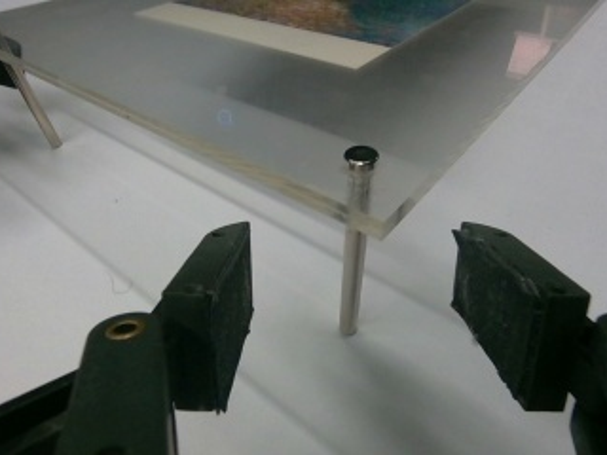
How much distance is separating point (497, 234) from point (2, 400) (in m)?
0.167

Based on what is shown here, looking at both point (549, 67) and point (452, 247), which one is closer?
point (452, 247)

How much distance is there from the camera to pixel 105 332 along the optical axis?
62mm

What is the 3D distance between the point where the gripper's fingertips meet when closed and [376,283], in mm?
41

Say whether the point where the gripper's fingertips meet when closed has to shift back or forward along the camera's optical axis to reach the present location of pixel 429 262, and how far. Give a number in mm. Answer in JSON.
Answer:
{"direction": "forward", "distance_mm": 38}

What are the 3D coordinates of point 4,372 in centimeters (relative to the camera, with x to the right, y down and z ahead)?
(-10.9, 5.3, 15.4)

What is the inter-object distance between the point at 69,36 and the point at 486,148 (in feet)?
0.625

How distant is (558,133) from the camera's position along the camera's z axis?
7.06 inches

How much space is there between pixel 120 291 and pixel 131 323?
0.115m

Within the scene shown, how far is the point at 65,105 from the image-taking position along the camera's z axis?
27.7 cm

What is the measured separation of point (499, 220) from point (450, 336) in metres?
0.053

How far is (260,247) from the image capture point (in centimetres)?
16.9

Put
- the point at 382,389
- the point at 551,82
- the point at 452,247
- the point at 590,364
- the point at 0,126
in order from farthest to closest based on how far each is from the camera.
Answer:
the point at 0,126, the point at 551,82, the point at 452,247, the point at 382,389, the point at 590,364

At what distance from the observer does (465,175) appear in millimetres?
174

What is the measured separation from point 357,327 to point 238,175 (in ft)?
0.322

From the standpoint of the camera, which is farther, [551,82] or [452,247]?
[551,82]

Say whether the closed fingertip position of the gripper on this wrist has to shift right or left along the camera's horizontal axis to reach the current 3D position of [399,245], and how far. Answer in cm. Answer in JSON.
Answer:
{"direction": "right", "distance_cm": 2.4}

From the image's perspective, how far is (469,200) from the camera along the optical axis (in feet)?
0.541

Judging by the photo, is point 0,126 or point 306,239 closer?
point 306,239

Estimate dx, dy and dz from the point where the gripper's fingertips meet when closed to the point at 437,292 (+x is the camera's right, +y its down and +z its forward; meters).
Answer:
(0.033, 0.016, 0.030)

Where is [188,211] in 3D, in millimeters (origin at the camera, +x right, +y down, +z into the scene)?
(-52, -7, 190)

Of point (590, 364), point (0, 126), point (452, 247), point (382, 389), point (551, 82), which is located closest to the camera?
point (590, 364)

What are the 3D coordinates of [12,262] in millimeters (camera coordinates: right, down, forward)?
(-131, 16, 190)

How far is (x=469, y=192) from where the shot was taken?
167 millimetres

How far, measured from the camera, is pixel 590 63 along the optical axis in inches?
8.09

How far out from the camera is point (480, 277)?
8.1 cm
